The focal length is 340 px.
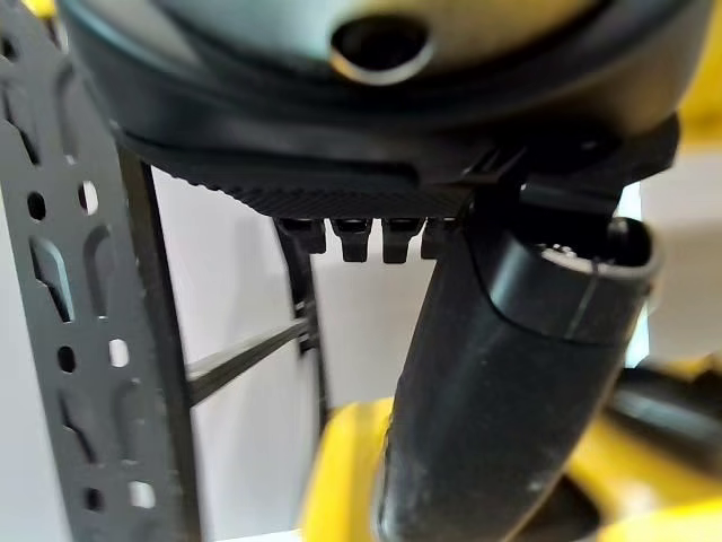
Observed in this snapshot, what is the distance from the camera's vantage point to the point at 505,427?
2.68 inches

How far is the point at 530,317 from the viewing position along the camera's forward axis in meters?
0.058

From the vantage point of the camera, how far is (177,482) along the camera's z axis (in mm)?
141

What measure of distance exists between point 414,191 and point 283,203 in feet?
0.109

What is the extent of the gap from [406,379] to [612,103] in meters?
0.068

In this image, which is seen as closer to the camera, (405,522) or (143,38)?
(143,38)

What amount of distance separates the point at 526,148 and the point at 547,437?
0.054 metres

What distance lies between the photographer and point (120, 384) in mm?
142

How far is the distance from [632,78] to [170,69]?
64 mm

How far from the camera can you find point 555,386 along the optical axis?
62 mm

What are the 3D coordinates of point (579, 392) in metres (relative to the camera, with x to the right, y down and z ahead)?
(0.036, 0.019, 0.062)

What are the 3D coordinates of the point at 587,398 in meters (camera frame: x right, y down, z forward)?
(0.038, 0.020, 0.062)

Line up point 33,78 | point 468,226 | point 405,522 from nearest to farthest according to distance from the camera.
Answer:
point 468,226 < point 405,522 < point 33,78

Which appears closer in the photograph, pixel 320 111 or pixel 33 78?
pixel 320 111

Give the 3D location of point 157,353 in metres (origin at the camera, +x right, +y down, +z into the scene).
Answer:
(-0.088, 0.027, 0.136)

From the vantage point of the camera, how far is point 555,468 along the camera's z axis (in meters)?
0.070

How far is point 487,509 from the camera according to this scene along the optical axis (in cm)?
7.9

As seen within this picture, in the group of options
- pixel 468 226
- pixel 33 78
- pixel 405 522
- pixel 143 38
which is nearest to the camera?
pixel 143 38

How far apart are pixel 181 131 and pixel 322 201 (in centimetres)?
3.4

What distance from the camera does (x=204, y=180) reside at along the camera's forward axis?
63 mm

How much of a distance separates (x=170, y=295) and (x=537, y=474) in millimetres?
143

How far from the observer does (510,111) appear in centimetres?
5.0

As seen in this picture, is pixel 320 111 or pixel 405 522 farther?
pixel 405 522
